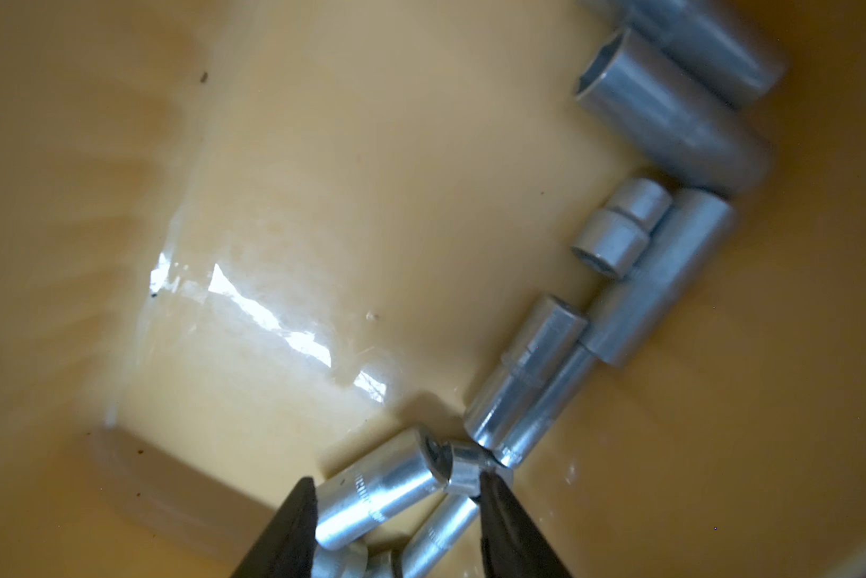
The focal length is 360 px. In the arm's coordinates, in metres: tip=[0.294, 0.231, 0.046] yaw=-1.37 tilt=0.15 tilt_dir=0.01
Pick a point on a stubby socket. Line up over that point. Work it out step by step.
Stubby socket: at (378, 500)
Where the gripper would land: (405, 439)
Error right in the picture ~ -0.009 m
Error up in the picture ~ -0.018 m
Picture right, in the arm's axes = (cos(yaw), sin(yaw)) = (cos(-1.37), sin(-1.37)) = (0.199, -0.980)
Picture up, in the arm's axes = (-sin(yaw), cos(yaw)) = (0.980, 0.199)
Move = error right * picture right + error up * picture up = -0.009 * (0.199, -0.980) + (-0.018) * (0.980, 0.199) = (-0.019, 0.005) m
Goal = tip + move = (0.294, 0.231) + (-0.019, 0.005) = (0.275, 0.236) m
Distance to move = sqrt((-0.019)**2 + 0.005**2) = 0.01965 m
Lined up before moving (within 0.02 m)? 0.01965 < 0.02, so yes
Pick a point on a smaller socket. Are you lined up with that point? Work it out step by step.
Smaller socket: at (463, 471)
Where the gripper would land: (405, 439)
Error right in the picture ~ 0.019 m
Error up in the picture ~ -0.010 m
Picture right, in the arm's axes = (cos(yaw), sin(yaw)) = (cos(-1.37), sin(-1.37)) = (0.199, -0.980)
Picture up, in the arm's axes = (-sin(yaw), cos(yaw)) = (0.980, 0.199)
Move = error right * picture right + error up * picture up = 0.019 * (0.199, -0.980) + (-0.010) * (0.980, 0.199) = (-0.006, -0.021) m
Goal = tip + move = (0.294, 0.231) + (-0.006, -0.021) = (0.288, 0.210) m
Distance to move = sqrt((-0.006)**2 + (-0.021)**2) = 0.022 m
Lined up (within 0.02 m)? 0.022 >= 0.02, so no
